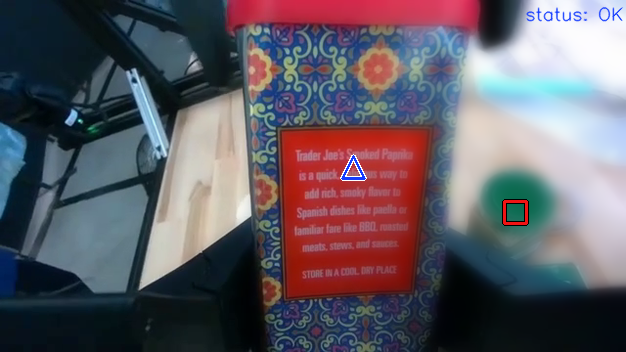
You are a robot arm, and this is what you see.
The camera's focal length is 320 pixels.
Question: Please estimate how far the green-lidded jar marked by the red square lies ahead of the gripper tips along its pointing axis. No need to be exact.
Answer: Around 0.09 m

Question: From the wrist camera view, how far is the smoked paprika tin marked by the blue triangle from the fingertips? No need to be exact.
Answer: Around 0.05 m

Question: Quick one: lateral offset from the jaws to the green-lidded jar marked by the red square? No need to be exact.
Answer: Right 0.13 m

